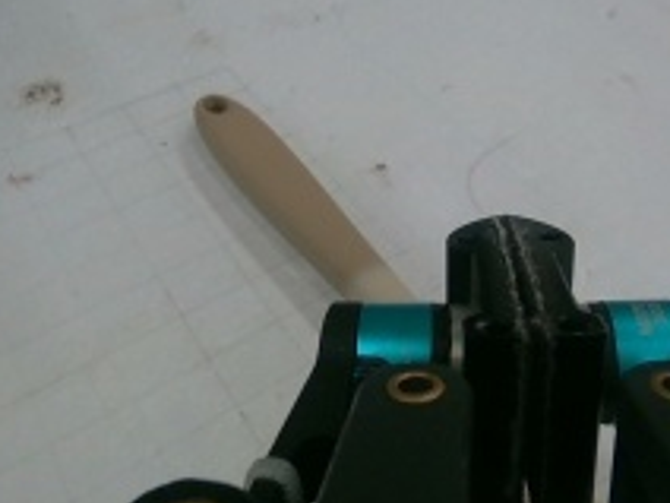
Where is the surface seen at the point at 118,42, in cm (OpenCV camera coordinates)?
(-9.9, -9.8, 33.8)

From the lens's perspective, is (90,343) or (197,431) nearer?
(197,431)

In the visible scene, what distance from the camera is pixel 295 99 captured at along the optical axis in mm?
294

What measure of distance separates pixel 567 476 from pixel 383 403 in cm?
2.5

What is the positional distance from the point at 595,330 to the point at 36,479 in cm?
16.7

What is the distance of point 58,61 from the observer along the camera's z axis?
0.331 m

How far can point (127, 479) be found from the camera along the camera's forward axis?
187 mm

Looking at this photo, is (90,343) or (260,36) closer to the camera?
(90,343)

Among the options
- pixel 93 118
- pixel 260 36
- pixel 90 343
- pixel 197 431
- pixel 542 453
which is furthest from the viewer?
pixel 260 36

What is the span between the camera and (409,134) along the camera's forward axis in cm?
27.0

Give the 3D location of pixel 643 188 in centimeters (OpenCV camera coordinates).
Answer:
(11.2, -2.3, 23.7)

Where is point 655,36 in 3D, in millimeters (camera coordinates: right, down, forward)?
(149, -100, 301)

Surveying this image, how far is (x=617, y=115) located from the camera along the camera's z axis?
0.870 feet

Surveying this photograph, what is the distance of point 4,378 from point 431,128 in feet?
0.555

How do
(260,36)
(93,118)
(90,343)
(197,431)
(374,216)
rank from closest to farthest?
(197,431), (90,343), (374,216), (93,118), (260,36)

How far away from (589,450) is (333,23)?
0.292 metres

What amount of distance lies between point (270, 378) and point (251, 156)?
0.085 m

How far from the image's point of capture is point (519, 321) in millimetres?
75

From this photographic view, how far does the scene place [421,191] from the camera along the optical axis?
0.248 m

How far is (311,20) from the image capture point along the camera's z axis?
0.336 meters

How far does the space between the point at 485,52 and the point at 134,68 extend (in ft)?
0.515

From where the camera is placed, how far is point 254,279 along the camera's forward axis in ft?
0.751

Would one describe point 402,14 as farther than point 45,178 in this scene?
Yes
